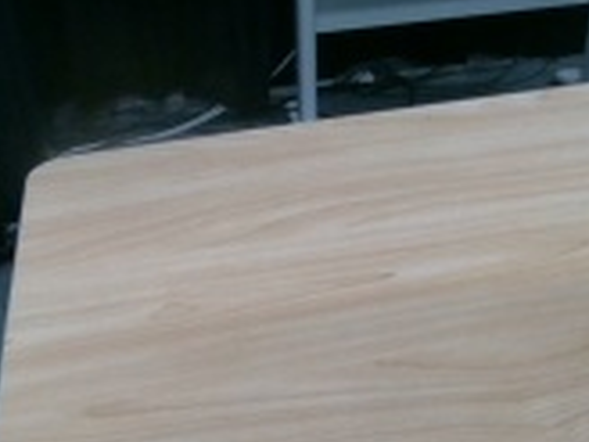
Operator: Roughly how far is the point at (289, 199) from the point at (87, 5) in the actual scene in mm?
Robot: The distance separating the point at (289, 199) and the point at (87, 5) is roughly 1662 mm.
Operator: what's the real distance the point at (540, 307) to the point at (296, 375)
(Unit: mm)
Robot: Straight-line distance, the point at (540, 307) to the point at (296, 375): 113 mm.
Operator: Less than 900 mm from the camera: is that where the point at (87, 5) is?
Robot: no
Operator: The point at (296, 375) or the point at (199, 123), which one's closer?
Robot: Comparing the point at (199, 123) with the point at (296, 375), the nearer to the camera is the point at (296, 375).
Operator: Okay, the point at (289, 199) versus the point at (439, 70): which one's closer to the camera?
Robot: Between the point at (289, 199) and the point at (439, 70), the one closer to the camera is the point at (289, 199).
